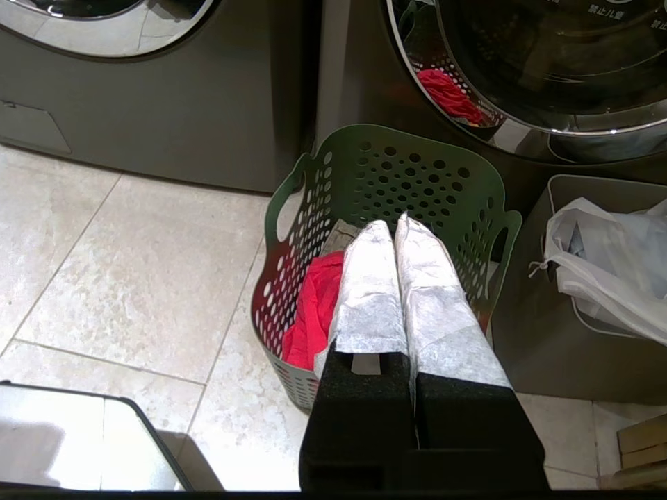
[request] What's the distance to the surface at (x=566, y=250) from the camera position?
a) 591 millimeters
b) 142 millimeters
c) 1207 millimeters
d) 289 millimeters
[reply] a)
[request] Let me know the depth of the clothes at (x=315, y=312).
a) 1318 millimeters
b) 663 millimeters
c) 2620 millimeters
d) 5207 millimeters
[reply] b)
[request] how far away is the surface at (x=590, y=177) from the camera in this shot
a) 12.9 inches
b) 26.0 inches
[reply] b)
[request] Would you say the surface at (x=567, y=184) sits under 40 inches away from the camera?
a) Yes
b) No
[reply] a)
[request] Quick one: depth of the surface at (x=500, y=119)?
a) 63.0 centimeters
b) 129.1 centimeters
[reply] a)
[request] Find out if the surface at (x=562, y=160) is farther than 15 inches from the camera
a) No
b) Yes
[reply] b)
